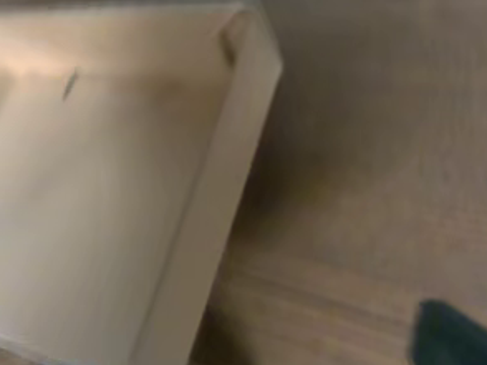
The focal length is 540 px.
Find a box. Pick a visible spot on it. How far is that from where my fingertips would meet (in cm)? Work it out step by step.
Where the fingertips would meet: pixel (201, 322), depth ≈ 9.5 cm
Box: pixel (28, 184), depth ≈ 24.8 cm
Ahead = object depth - fingertip depth = 24.8 - 9.5 = 15.3 cm
Right of the fingertips ≈ -8.0 cm
Down from the fingertips ≈ -0.7 cm
Distance = √(ahead² + right² + down²) = √(15.3² + (-8.0)² + (-0.7)²) = 17.3 cm
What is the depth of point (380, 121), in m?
0.271
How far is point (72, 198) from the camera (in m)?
0.233
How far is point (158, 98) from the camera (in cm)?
24.4
